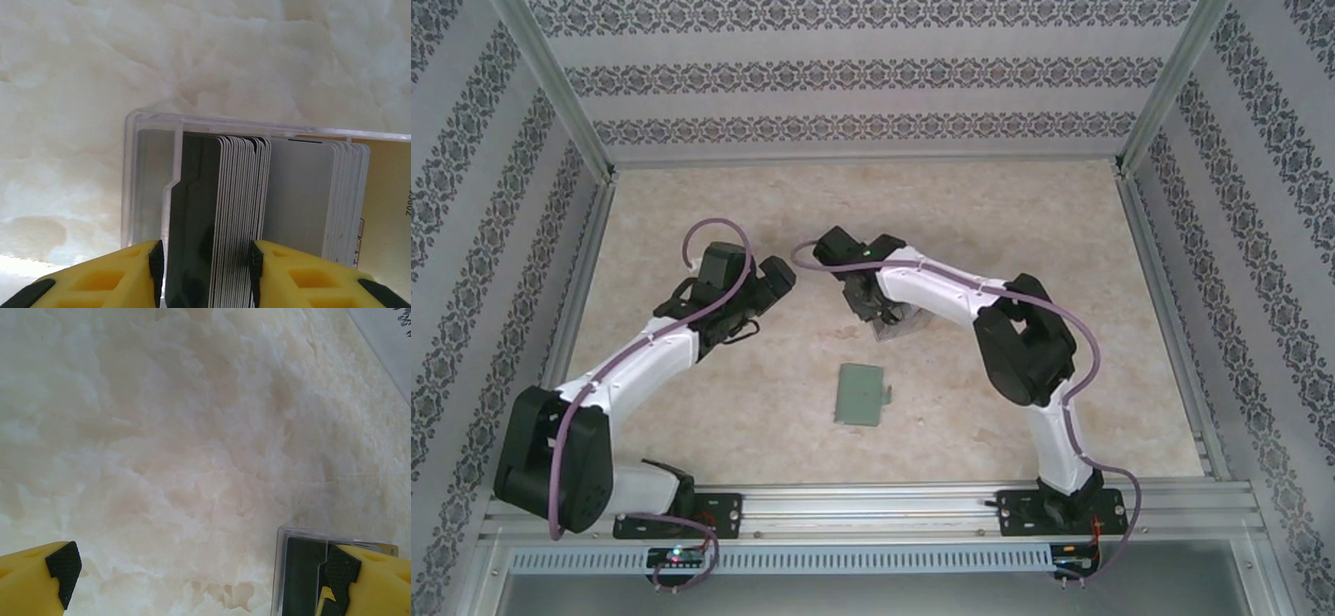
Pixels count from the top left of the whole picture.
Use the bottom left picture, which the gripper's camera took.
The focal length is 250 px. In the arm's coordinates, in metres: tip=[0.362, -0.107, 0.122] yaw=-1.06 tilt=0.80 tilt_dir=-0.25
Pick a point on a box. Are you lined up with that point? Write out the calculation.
Box: at (299, 564)
Spot straight below the gripper: (116, 521)
Offset right in the picture ≈ 0.192 m
Offset up in the picture ≈ -0.058 m
Picture right, in the arm's axes = (cos(yaw), sin(yaw)) = (cos(-1.06), sin(-1.06)) = (0.489, -0.872)
Picture up, in the arm's axes = (-sin(yaw), cos(yaw)) = (0.872, 0.489)
Move = offset right × picture right + offset up × picture up = 0.192 × (0.489, -0.872) + (-0.058) × (0.872, 0.489) = (0.043, -0.196) m
Goal = tip + move = (0.362, -0.107) + (0.043, -0.196) = (0.405, -0.303) m
Distance to move = √(0.043² + (-0.196)²) = 0.201 m
Lined up (within 0.02 m)? 0.201 ≥ 0.02, so no
